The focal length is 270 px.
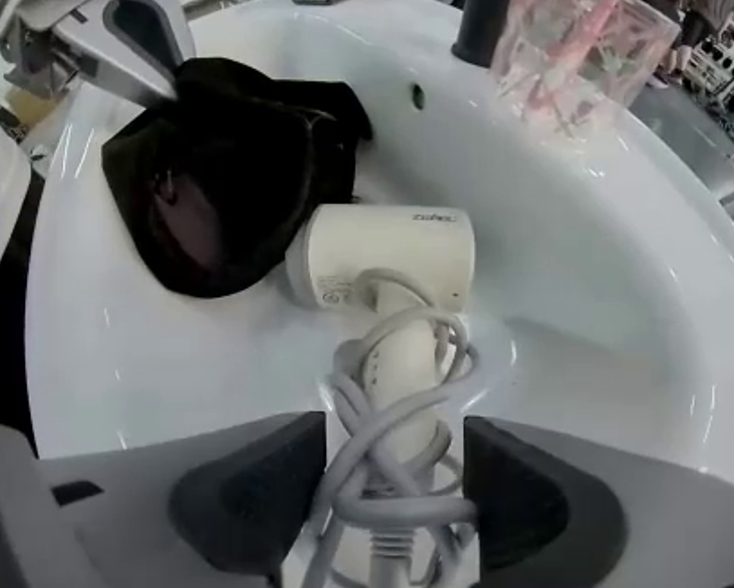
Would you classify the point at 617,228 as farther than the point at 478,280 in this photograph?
No

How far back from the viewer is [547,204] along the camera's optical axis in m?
0.14

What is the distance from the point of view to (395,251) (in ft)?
0.50

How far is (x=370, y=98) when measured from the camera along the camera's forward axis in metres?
0.22

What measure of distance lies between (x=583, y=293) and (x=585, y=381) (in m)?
0.06

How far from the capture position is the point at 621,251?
0.11m

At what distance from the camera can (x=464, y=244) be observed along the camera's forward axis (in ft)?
0.49

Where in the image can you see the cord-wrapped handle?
(395,421)

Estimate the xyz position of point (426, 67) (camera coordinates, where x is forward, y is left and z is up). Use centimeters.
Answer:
(16.5, -4.1, 17.1)

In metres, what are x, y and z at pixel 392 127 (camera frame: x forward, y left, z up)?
(0.216, -0.020, 0.147)

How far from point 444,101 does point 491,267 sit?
12.8 cm

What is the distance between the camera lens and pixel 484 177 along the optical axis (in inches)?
6.52

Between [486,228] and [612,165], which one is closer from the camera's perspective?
[612,165]

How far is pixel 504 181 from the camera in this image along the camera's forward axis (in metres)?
0.15

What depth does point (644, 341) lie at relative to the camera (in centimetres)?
10.4

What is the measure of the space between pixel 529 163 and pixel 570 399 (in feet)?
0.48

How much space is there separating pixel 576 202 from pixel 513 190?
0.136 ft

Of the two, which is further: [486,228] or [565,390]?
[486,228]
